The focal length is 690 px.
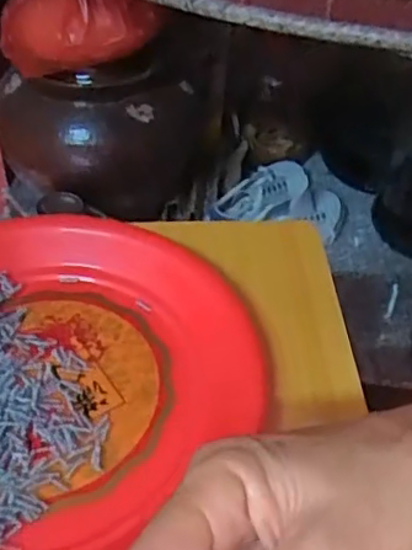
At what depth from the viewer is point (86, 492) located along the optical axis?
1.093ft

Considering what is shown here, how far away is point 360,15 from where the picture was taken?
58.0 cm

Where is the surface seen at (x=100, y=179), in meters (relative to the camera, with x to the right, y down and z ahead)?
(-0.140, -0.128, 0.905)

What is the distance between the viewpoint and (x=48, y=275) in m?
0.43

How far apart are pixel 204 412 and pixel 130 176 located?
61.6 cm

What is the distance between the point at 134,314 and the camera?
408 mm

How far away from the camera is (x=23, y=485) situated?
33.2 centimetres

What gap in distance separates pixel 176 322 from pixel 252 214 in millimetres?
690

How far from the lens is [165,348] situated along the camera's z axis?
392mm

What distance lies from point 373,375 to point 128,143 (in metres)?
0.45

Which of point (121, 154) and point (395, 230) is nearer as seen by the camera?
point (121, 154)

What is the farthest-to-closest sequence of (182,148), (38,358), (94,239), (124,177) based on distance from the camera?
(182,148)
(124,177)
(94,239)
(38,358)

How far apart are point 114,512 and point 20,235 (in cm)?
18.2

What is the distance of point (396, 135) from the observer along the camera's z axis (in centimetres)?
99.9

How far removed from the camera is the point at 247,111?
112.8 cm

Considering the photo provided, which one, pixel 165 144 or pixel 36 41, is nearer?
pixel 36 41

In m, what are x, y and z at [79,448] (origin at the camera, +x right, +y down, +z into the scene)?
(-0.063, 0.085, 0.345)

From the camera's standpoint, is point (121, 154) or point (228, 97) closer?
point (121, 154)

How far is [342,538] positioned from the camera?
204 millimetres

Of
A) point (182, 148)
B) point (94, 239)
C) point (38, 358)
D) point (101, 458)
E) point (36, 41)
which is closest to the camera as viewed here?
point (101, 458)

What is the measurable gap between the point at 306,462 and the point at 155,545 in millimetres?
52

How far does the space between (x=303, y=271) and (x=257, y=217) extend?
604mm

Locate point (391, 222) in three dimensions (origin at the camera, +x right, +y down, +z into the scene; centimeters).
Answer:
(28.0, -8.0, 103.2)
